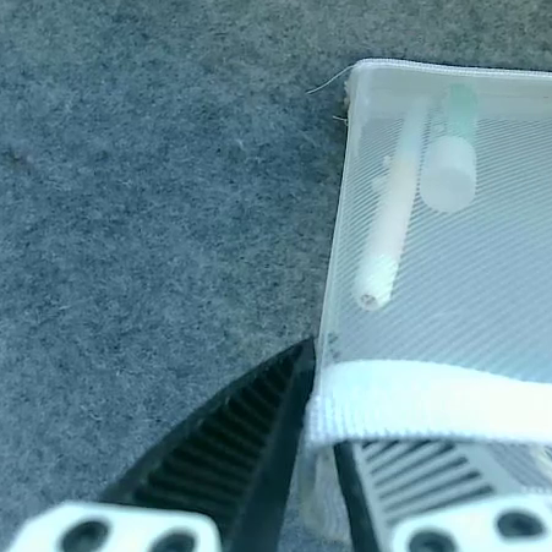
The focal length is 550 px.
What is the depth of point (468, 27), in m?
0.325
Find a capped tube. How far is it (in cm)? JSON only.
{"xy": [446, 163], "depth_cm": 26.1}
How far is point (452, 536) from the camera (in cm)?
6.9
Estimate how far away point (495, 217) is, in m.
0.251
